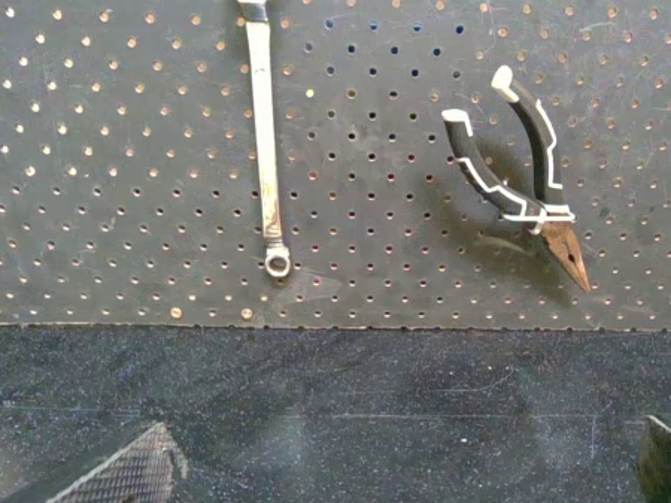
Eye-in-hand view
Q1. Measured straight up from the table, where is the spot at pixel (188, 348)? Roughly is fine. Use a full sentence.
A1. The spot at pixel (188, 348) is 0 cm above the table.

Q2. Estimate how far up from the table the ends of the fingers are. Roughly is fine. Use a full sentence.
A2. To bring its tips level with the table, the hand must descend 15 cm.

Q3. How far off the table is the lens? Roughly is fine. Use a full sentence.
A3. The lens's height over the table is 23 cm.

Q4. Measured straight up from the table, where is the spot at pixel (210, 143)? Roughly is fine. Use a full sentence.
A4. The spot at pixel (210, 143) is 14 cm above the table.

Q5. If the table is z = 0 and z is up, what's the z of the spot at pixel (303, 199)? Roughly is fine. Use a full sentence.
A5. The spot at pixel (303, 199) is 10 cm above the table.

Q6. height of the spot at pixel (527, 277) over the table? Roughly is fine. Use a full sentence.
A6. Relative to the table, the height of the spot at pixel (527, 277) is 5 cm.

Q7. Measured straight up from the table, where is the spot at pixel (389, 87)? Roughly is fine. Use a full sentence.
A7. Measured up from the table, the spot at pixel (389, 87) is at 17 cm.

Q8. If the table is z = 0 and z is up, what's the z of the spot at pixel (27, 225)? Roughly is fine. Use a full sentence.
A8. Measured up from the table, the spot at pixel (27, 225) is at 8 cm.

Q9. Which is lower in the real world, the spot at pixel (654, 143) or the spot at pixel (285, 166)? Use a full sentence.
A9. The one that's lower is the spot at pixel (285, 166).

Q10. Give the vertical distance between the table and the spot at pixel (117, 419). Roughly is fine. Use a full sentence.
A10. Relative to the table, the height of the spot at pixel (117, 419) is 0 cm.

